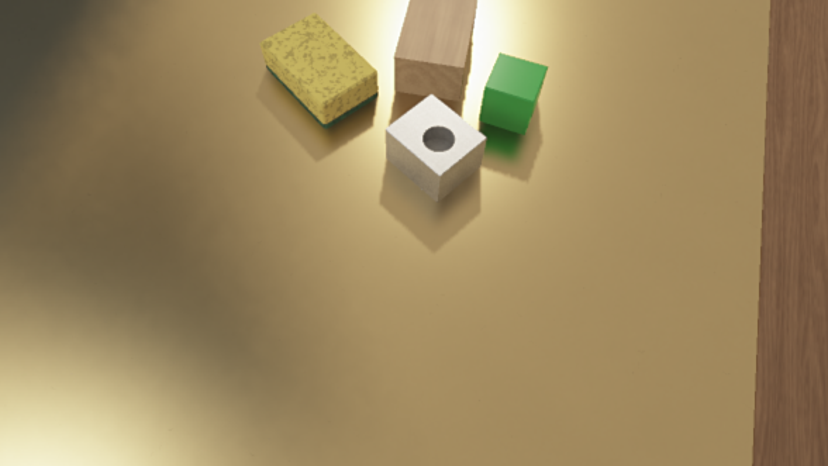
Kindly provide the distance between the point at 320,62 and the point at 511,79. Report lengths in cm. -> 16.8
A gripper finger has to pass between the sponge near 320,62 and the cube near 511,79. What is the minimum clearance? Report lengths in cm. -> 9.4
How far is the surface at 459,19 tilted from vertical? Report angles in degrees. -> 90
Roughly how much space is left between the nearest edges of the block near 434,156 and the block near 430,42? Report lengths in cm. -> 3.2
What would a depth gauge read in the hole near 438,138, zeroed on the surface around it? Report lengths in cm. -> 1.6
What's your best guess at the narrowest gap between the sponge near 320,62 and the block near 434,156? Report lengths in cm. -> 5.5
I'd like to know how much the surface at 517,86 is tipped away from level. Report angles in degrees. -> 0
